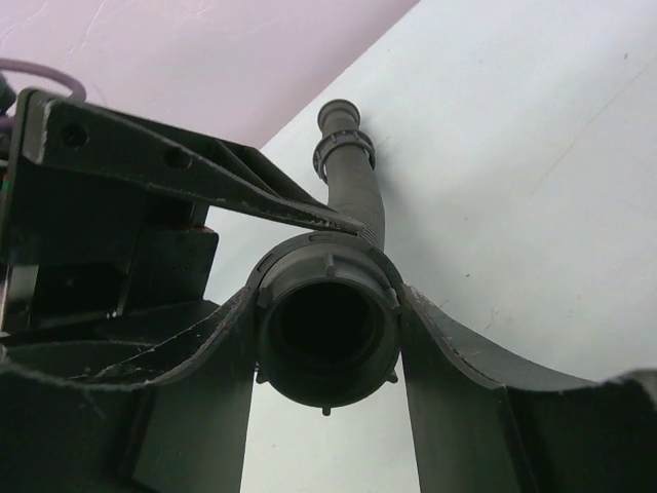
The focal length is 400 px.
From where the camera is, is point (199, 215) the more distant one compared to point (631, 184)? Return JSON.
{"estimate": false}
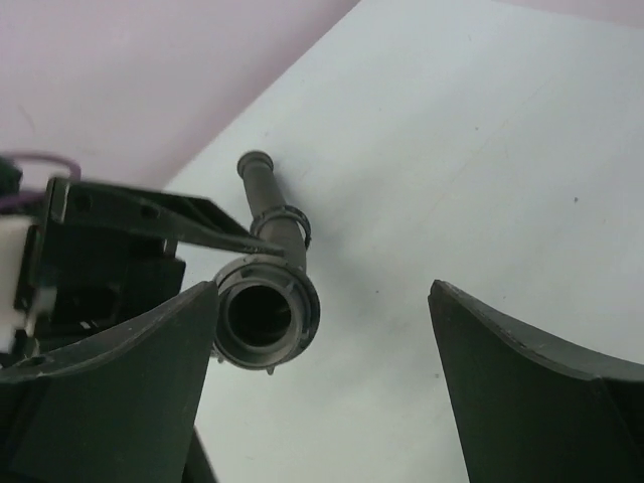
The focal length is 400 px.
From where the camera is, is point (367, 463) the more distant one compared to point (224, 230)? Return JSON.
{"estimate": true}
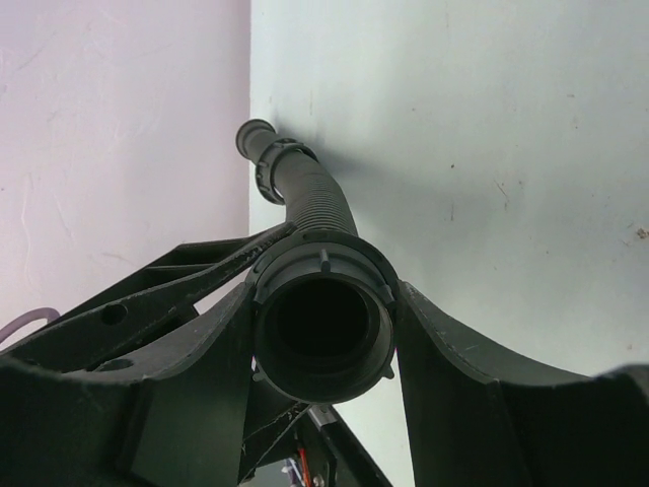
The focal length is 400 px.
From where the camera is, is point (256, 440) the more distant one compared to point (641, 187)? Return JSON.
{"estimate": true}
